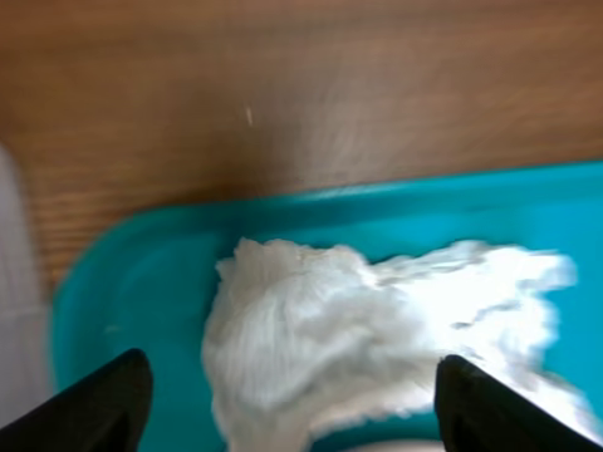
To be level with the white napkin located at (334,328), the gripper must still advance 3.0 cm.
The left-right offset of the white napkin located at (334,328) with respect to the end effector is 1.3 cm right.
